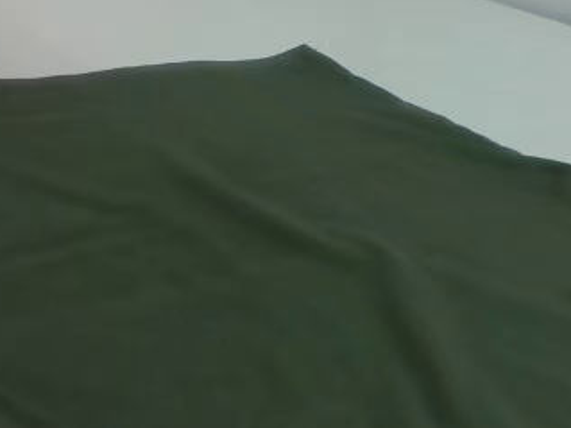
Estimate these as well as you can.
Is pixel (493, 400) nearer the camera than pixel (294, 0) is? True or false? True.
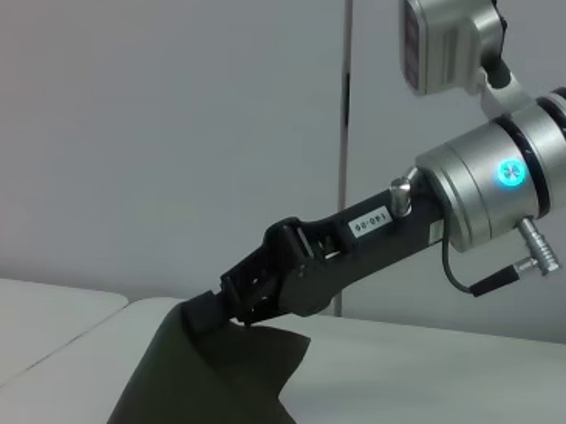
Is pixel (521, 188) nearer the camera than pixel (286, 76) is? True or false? True.
